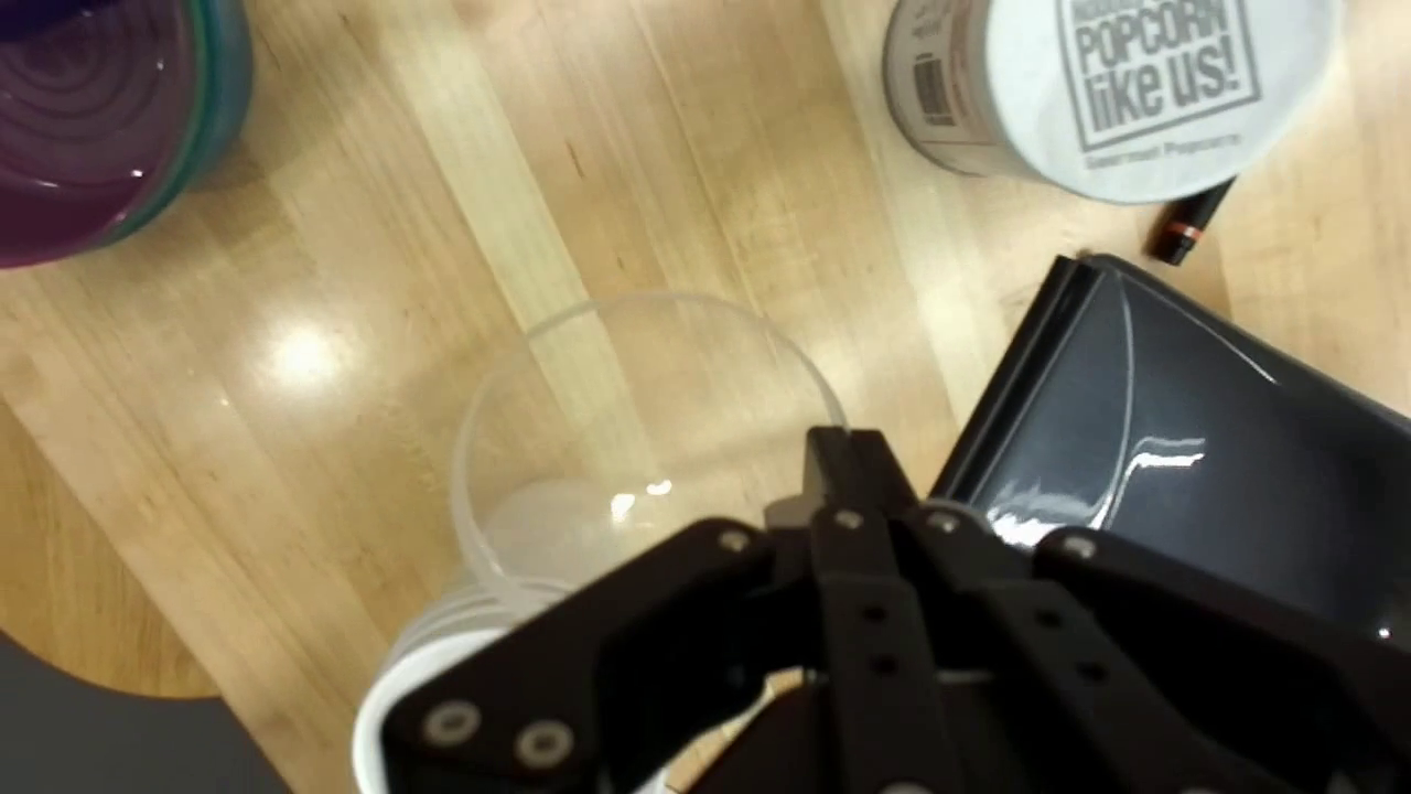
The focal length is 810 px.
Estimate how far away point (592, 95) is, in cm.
26.2
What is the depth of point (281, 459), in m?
0.298
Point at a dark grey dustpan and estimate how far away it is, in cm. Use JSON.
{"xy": [1191, 463], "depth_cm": 30.4}
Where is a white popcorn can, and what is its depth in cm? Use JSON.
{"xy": [1158, 77], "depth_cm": 18.2}
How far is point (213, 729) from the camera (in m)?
0.627
